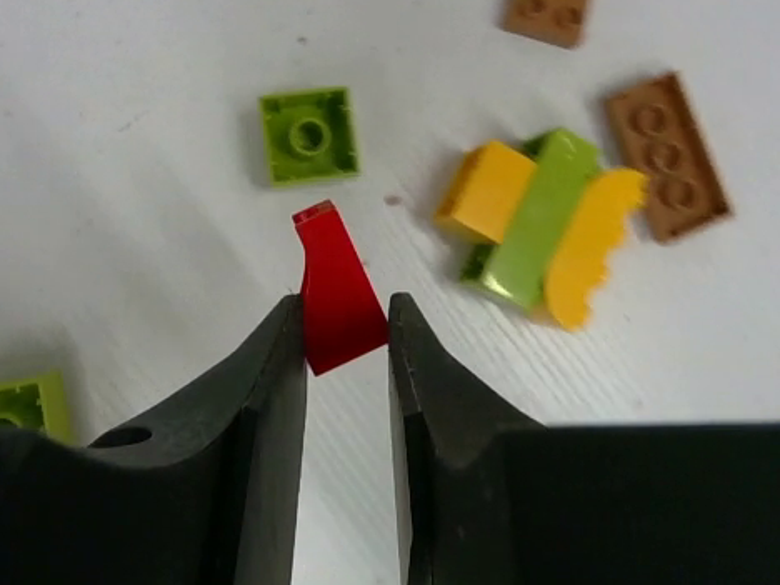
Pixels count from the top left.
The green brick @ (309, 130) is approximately 1.2 in in width.
